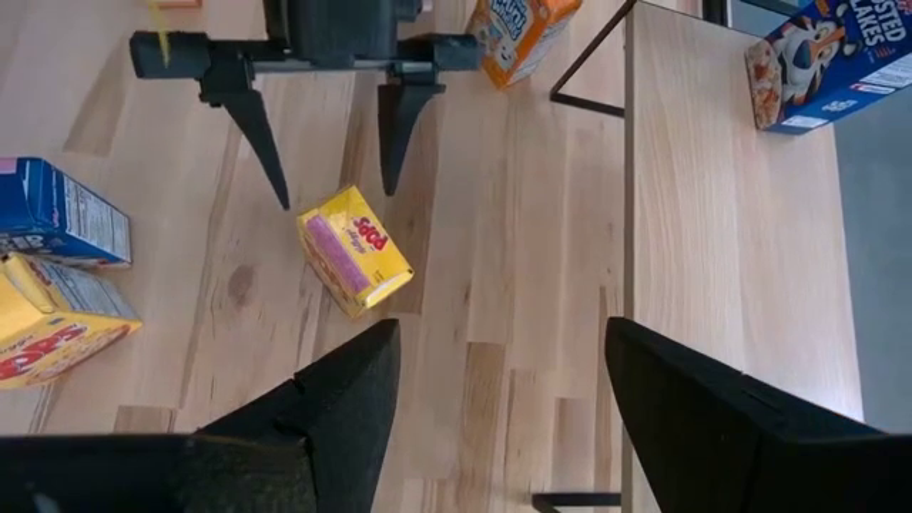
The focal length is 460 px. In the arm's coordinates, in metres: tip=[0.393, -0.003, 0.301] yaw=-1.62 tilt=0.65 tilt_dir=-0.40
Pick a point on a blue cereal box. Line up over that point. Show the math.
Blue cereal box: at (61, 225)
Going straight down, the gripper lands at: (386, 361)
Error right in the picture ≈ -0.199 m
Error up in the picture ≈ 0.071 m
Picture right, in the arm's axes = (cos(yaw), sin(yaw)) = (cos(-1.62), sin(-1.62)) = (-0.049, -0.999)
Picture up, in the arm's axes = (-sin(yaw), cos(yaw)) = (0.999, -0.049)
Move = error right * picture right + error up * picture up = -0.199 * (-0.049, -0.999) + 0.071 * (0.999, -0.049) = (0.081, 0.195) m
New position = tip + move = (0.393, -0.003) + (0.081, 0.195) = (0.474, 0.192) m
Length of the move = sqrt(0.081^2 + 0.195^2) = 0.211 m
Lined up before moving (within 0.02 m)? 0.211 >= 0.02, so no
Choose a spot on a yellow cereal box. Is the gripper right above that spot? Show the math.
Yellow cereal box: at (67, 314)
Going straight down, the gripper lands at: (386, 361)
Error right in the picture ≈ -0.188 m
Error up in the picture ≈ 0.022 m
Picture right, in the arm's axes = (cos(yaw), sin(yaw)) = (cos(-1.62), sin(-1.62)) = (-0.049, -0.999)
Picture up, in the arm's axes = (-sin(yaw), cos(yaw)) = (0.999, -0.049)
Move = error right * picture right + error up * picture up = -0.188 * (-0.049, -0.999) + 0.022 * (0.999, -0.049) = (0.031, 0.187) m
New position = tip + move = (0.393, -0.003) + (0.031, 0.187) = (0.424, 0.184) m
Length of the move = sqrt(0.031^2 + 0.187^2) = 0.190 m
Lined up (within 0.02 m)? 0.190 >= 0.02, so no
